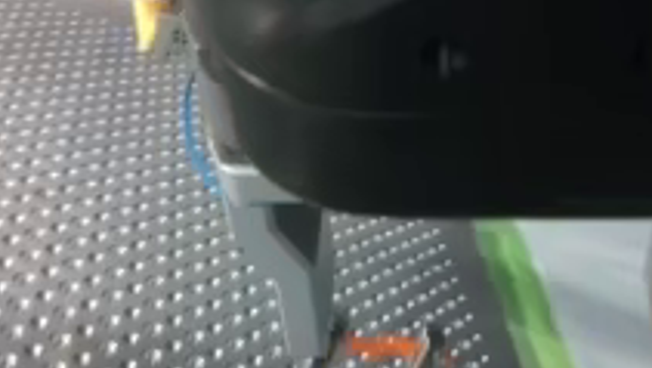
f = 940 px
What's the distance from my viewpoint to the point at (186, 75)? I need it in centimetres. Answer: 73.7 centimetres.
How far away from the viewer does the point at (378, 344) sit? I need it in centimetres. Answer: 22.7 centimetres.
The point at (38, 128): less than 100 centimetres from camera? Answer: Yes.
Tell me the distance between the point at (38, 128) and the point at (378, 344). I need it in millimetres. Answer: 414 millimetres.
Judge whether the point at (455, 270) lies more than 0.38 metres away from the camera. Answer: Yes.
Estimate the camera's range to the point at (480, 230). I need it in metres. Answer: 0.682 metres.
